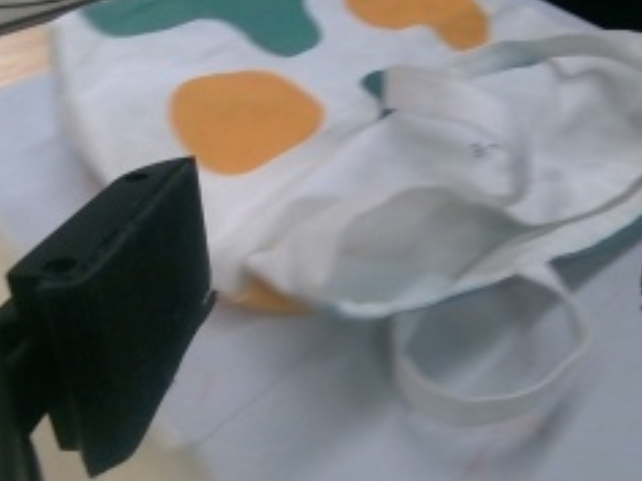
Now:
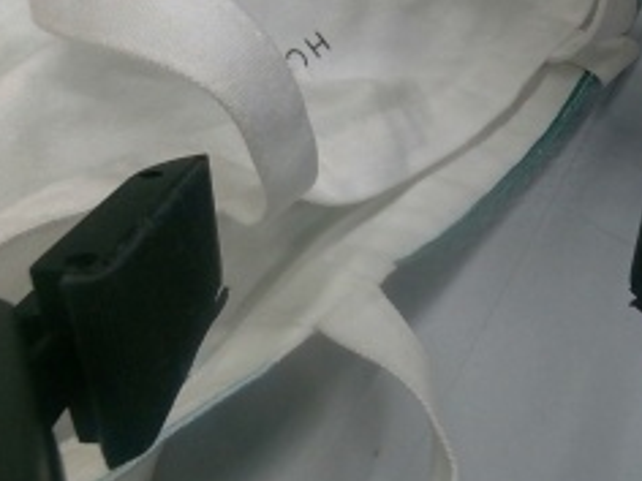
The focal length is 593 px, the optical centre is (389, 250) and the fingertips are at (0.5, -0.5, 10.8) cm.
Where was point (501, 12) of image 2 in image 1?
[622, 139]
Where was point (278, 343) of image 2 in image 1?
[494, 276]
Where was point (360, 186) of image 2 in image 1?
[535, 217]
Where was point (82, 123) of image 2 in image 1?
[392, 163]
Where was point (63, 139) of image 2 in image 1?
[384, 168]
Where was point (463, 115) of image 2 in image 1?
[594, 193]
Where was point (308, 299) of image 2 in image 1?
[507, 263]
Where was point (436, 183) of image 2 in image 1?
[576, 227]
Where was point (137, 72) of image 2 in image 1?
[421, 141]
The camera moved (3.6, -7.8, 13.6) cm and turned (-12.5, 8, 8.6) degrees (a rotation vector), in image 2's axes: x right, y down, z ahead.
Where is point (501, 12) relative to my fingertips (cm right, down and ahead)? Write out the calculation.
In image 1: (622, 139)
Lens distortion: small
Without the rotation = (622, 139) rotated by (12.5, -8, -8.6) degrees = (515, -24)
Parallax in y = -24 - 12 = -36 px
Pixels from centre = -24 - 250 = -274 px
Depth = (focal length * move down - pixels from centre * move ahead) / parallax = (593 * (-7.8) - (-274) * 13.6) / (-36) = (-4625.4 - (-3726.4)) / (-36) = -899 / (-36) = 25.0 cm
Right of the camera = (x - centre x) * depth / focal length = (501 - 389) * 25.0 / 593 = 4.7 cm
Down from the camera = (y - centre y) * depth / focal length = (12 - 250) * 25.0 / 593 = -10.0 cm
Offset = (right, down, depth) - fingertips = (4.7, -10.0, 25.0) - (0.5, -0.5, 10.8) = (4.2, -9.5, 14.2) cm
Between the fingers? no
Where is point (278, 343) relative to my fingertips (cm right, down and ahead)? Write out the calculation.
In image 1: (494, 276)
Lens distortion: small
Without the rotation = (494, 276) rotated by (12.5, -8, -8.6) degrees = (404, 136)
Parallax in y = 136 - 343 = -207 px
Pixels from centre = 136 - 250 = -114 px
Depth = (focal length * move down - pixels from centre * move ahead) / parallax = (593 * (-7.8) - (-114) * 13.6) / (-207) = (-4625.4 - (-1550.4)) / (-207) = -3075 / (-207) = 14.9 cm
Right of the camera = (x - centre x) * depth / focal length = (278 - 389) * 14.9 / 593 = -2.8 cm
Down from the camera = (y - centre y) * depth / focal length = (343 - 250) * 14.9 / 593 = 2.3 cm
Offset = (right, down, depth) - fingertips = (-2.8, 2.3, 14.9) - (0.5, -0.5, 10.8) = (-3.3, 2.8, 4.1) cm
Between the fingers? no
